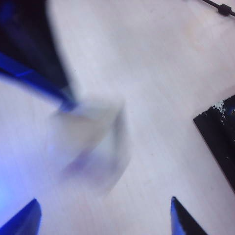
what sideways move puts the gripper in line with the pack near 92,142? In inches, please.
2.0 inches left
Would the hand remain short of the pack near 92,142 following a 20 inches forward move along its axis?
No
